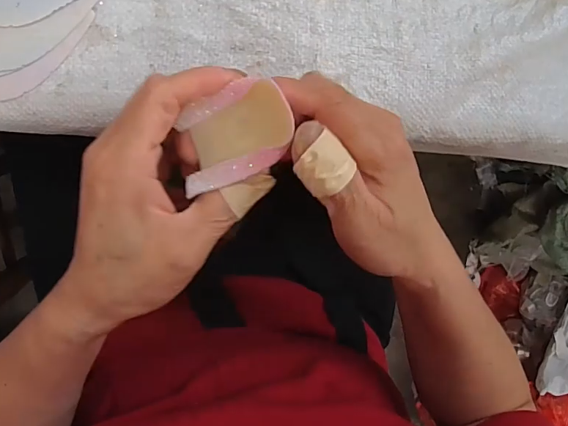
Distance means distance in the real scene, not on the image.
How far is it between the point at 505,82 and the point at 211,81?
23.2 centimetres

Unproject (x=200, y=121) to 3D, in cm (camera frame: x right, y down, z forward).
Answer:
(-3.7, -4.0, 19.5)

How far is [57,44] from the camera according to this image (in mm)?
233

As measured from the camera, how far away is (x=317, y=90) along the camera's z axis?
189mm

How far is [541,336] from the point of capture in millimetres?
1010

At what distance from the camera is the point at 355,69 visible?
0.273m

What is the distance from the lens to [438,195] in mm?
1076

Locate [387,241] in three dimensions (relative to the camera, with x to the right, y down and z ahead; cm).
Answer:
(4.7, 1.4, 20.3)

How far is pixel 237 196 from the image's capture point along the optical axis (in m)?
0.195

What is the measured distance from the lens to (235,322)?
33.8cm

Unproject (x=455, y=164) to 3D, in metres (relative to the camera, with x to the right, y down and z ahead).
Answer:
(0.434, -0.115, 1.075)

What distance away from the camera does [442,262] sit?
0.756 feet

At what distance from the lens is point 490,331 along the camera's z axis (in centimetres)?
25.7
